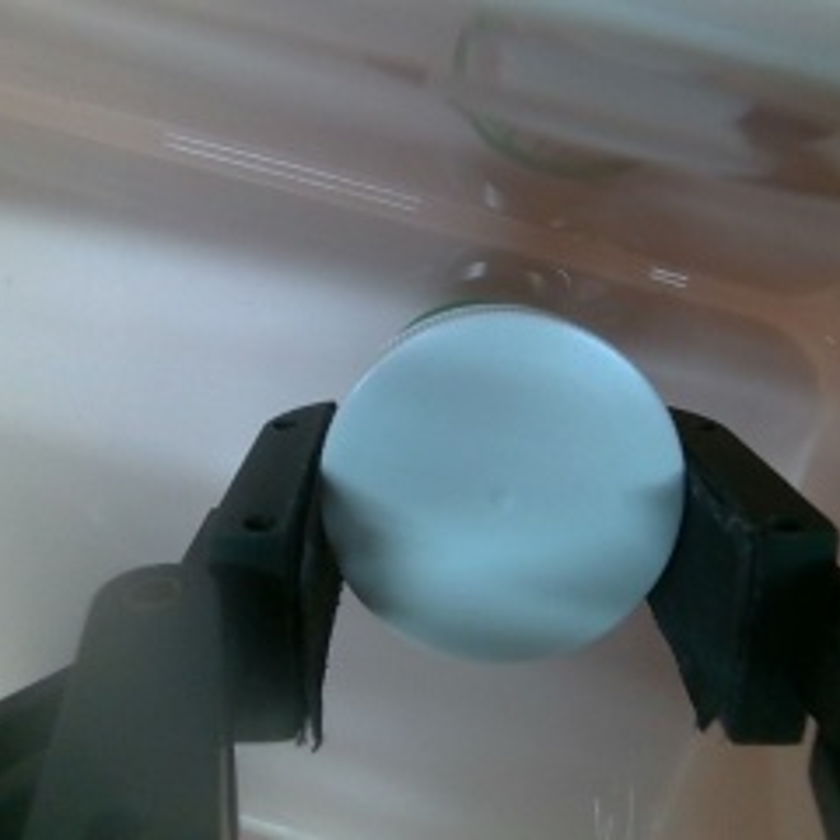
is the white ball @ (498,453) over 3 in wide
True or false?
false

